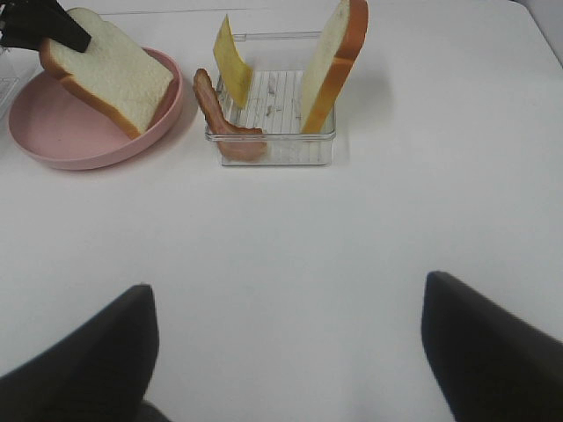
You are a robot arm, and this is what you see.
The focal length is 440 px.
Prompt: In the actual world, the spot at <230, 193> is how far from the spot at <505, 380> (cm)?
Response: The straight-line distance between the spot at <230, 193> and the spot at <505, 380> is 38.9cm.

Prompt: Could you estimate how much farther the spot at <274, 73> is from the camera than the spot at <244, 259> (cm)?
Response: Seen from the camera, the spot at <274, 73> lies further off than the spot at <244, 259> by about 18.0cm.

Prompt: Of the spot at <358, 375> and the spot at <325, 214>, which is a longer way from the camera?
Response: Between the spot at <358, 375> and the spot at <325, 214>, the more distant from the lens is the spot at <325, 214>.

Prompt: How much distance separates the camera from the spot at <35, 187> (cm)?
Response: In this image, the depth of the spot at <35, 187> is roughly 48.1cm.

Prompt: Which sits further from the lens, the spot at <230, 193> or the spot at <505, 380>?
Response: Between the spot at <505, 380> and the spot at <230, 193>, the object deeper in the scene is the spot at <230, 193>.

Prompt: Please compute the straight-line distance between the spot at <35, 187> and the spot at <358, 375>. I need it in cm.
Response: The direct distance between the spot at <35, 187> and the spot at <358, 375> works out to 38.4cm.

